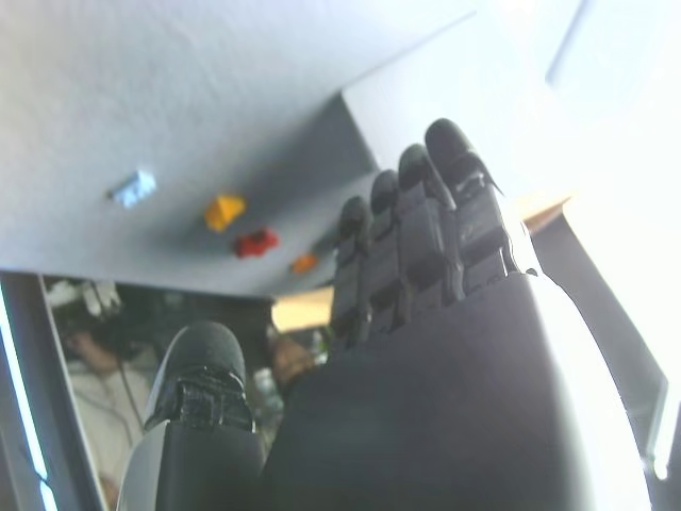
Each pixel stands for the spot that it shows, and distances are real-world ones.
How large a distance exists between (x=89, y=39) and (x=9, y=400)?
536 mm

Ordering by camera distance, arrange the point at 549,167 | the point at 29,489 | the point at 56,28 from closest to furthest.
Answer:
the point at 56,28 < the point at 549,167 < the point at 29,489

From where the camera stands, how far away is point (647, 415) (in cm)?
53.1

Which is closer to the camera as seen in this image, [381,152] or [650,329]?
[381,152]

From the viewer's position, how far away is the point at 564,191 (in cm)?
25.6

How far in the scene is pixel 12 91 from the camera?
0.19 meters

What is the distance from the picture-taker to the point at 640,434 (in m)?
0.53

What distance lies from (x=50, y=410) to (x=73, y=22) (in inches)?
22.32

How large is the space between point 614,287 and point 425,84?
0.47m

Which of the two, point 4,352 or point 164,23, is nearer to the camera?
point 164,23

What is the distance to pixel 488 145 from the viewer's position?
0.27 m

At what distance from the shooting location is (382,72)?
11.74 inches

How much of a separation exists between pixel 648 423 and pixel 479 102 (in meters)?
0.56

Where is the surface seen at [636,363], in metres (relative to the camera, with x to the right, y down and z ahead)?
(0.432, 0.146, 0.550)

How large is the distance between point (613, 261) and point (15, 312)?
0.93 metres

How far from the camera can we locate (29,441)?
1.529ft

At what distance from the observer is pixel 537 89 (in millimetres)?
274

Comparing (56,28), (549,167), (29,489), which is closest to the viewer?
(56,28)

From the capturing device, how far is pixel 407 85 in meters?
0.29

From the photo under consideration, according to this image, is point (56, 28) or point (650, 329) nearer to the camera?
point (56, 28)

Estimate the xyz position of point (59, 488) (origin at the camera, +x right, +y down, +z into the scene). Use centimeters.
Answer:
(-42.3, 30.0, 47.1)

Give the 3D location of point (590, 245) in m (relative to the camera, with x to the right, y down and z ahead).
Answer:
(0.362, -0.042, 0.562)

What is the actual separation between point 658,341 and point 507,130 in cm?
47.7
